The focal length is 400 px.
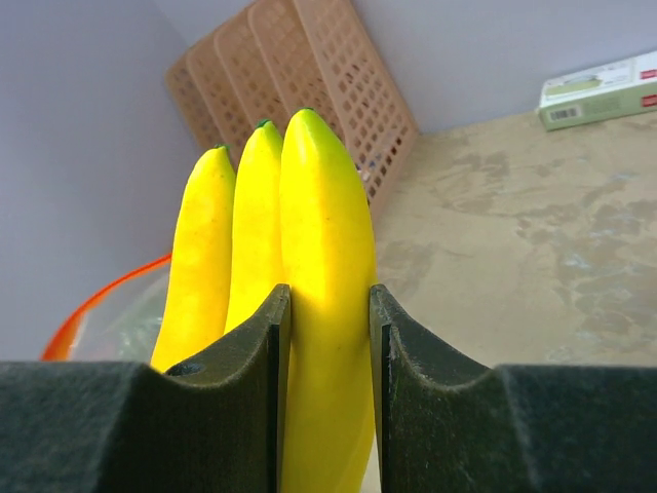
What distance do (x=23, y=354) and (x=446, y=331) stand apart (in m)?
0.548

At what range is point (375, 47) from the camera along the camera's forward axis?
21.55 inches

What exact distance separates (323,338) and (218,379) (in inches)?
2.71

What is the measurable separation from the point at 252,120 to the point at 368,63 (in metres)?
0.187

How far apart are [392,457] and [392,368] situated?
0.022 m

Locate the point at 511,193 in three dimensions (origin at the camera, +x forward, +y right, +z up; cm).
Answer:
(43.7, 19.2, 6.3)

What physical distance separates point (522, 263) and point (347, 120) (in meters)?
0.271

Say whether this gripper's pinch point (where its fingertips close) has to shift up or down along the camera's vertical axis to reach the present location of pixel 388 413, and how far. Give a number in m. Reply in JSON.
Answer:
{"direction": "down", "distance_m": 0.026}

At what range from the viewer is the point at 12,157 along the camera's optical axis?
526 mm

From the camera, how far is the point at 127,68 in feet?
2.069

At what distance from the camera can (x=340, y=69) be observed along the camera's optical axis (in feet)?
1.630

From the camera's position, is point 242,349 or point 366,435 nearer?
point 242,349

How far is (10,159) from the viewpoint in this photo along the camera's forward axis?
525mm

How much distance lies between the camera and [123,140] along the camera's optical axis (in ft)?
2.057

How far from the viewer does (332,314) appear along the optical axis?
134mm

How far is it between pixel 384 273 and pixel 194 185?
0.319m

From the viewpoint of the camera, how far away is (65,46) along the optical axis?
569 millimetres

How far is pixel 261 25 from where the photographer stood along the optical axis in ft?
1.681

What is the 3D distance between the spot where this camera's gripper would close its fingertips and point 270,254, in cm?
3.1

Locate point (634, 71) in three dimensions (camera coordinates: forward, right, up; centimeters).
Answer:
(40.0, 30.1, 18.1)

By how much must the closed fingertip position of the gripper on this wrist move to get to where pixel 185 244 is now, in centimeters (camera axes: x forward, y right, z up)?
(3.0, -6.6, 1.9)

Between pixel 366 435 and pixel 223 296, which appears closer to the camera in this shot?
pixel 366 435

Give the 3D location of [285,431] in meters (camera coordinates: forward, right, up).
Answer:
(0.132, -0.016, -0.059)

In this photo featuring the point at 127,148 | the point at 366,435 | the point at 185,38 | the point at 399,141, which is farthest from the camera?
the point at 185,38

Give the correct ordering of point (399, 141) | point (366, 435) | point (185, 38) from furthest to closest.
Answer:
point (185, 38), point (399, 141), point (366, 435)

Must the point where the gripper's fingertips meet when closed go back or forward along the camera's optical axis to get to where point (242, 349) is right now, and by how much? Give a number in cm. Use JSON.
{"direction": "back", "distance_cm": 6.2}
